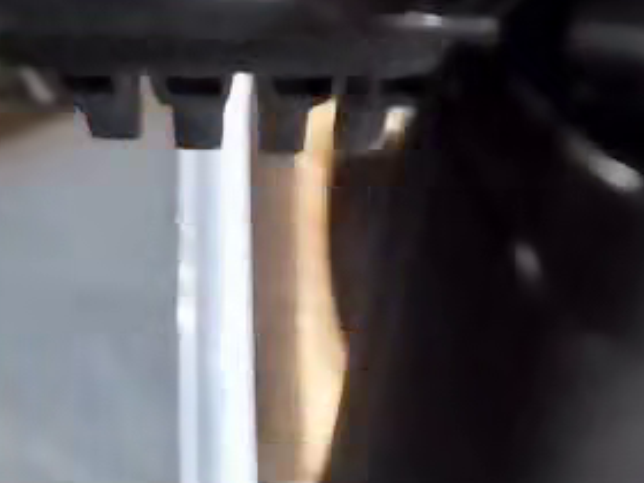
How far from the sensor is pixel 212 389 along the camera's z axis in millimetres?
320

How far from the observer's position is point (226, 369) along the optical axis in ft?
1.047

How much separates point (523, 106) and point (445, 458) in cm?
2.7

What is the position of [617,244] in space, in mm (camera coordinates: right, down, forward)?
(18, 0, 45)

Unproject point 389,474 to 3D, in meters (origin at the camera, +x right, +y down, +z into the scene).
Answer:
(0.006, 0.020, 0.061)

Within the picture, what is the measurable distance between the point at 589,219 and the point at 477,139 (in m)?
0.011

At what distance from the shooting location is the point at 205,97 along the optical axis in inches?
4.70

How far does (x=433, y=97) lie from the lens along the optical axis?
60 mm

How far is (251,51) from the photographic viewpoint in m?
0.077

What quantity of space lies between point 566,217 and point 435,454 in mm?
22

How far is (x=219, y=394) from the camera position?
0.319 metres

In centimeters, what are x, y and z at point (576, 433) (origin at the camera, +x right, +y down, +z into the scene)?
(1.7, 1.3, 4.9)

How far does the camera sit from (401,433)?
0.060m

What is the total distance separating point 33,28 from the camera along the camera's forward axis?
2.38 inches

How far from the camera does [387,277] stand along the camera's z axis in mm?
62
